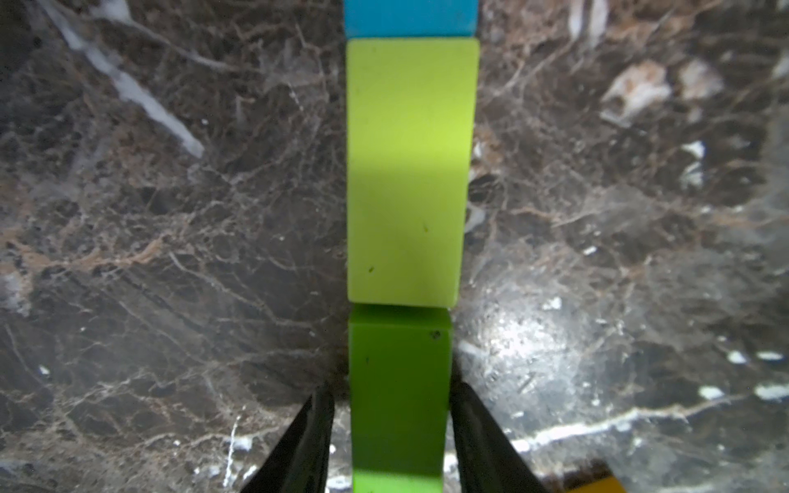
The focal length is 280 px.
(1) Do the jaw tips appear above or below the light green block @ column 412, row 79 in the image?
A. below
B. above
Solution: A
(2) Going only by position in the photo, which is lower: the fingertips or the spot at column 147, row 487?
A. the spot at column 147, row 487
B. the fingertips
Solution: A
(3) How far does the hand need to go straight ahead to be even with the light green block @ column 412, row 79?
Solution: 0.009 meters
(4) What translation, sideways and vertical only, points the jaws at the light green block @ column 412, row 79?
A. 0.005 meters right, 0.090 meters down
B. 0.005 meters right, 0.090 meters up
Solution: B
